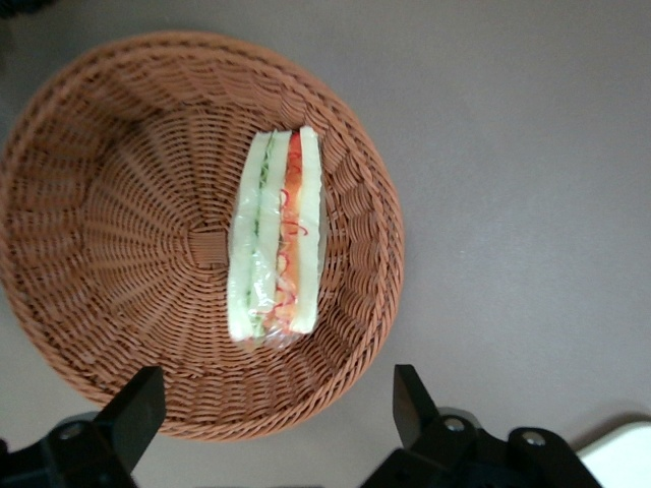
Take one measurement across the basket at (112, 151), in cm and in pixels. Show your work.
True size ≈ 28.9 cm
Opposite edges: (201, 33), (201, 439)
Size in pixels = 439 - 33 = 406 px
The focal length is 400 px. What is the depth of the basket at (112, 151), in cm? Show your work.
Depth = focal length * true size / size in pixels = 400 * 28.9 / 406 = 28.5 cm
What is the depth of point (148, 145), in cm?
29.6
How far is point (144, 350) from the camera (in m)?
0.333
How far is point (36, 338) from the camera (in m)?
0.293
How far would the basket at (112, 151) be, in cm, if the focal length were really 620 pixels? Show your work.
Depth = focal length * true size / size in pixels = 620 * 28.9 / 406 = 44.1 cm
